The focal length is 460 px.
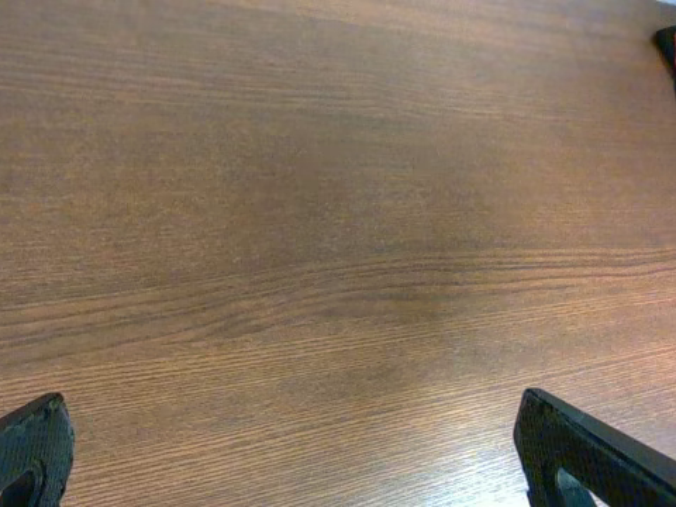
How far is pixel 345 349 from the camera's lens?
0.30 meters

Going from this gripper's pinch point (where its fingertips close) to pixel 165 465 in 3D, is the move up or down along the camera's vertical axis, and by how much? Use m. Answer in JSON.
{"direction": "down", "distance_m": 0.078}

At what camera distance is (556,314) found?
39.7 cm

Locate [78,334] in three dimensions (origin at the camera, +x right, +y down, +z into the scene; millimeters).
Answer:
(-142, 44, 237)

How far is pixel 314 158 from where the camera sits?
352 mm

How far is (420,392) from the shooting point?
1.033 feet

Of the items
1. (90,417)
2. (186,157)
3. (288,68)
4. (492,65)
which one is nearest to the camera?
(90,417)

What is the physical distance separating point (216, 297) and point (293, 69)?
0.21m

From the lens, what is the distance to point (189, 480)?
9.27 inches

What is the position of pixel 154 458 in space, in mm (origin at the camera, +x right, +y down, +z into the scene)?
(-97, 108, 232)

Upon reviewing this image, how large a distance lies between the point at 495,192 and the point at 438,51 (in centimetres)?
16.1

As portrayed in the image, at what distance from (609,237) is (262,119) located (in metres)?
0.35

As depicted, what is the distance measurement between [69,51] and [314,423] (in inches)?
11.67

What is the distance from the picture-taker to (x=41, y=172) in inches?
10.24

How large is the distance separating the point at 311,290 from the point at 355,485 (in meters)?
0.12

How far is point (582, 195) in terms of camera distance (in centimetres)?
47.6

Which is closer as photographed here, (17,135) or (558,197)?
(17,135)

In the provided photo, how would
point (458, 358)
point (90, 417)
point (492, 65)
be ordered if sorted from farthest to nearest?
point (492, 65) > point (458, 358) > point (90, 417)

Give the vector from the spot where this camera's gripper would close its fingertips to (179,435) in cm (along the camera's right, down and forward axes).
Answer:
(-7.7, 6.5, 14.6)

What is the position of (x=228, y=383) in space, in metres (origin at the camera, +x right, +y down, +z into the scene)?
(-0.064, 0.076, 0.262)

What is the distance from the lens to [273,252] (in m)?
0.31

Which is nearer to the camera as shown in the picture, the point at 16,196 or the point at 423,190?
the point at 16,196

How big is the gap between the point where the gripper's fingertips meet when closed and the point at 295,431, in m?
0.19

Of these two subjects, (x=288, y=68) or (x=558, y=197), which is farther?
(x=558, y=197)

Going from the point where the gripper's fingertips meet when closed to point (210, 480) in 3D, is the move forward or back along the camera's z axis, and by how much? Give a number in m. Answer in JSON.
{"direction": "forward", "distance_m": 0.145}

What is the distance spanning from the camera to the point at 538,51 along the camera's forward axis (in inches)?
21.63
